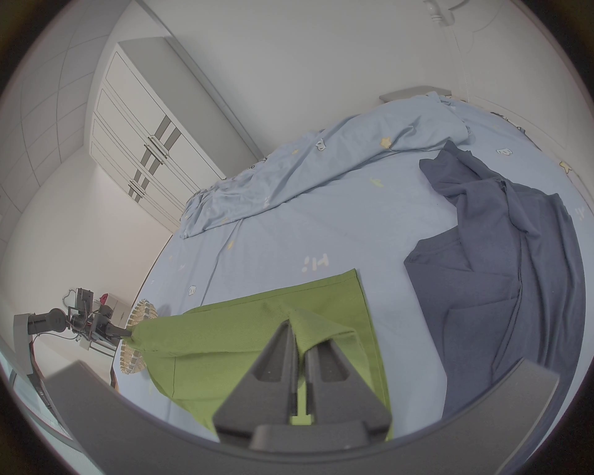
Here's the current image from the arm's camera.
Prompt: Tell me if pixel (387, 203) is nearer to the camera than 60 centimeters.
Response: Yes

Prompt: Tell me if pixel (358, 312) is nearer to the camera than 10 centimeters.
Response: No

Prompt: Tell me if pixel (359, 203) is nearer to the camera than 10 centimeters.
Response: No

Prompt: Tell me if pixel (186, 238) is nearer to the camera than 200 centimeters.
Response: Yes

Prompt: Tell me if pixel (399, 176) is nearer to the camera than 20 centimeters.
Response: No

